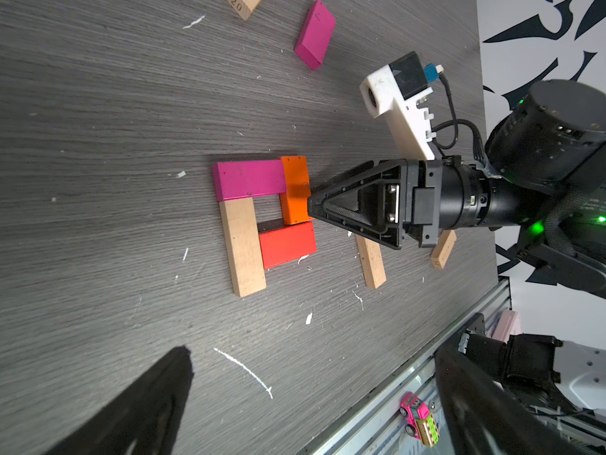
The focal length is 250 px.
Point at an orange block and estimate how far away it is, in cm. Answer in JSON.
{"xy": [295, 189], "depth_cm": 24.2}
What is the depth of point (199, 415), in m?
0.196
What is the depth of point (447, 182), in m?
0.216
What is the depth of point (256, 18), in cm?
23.8
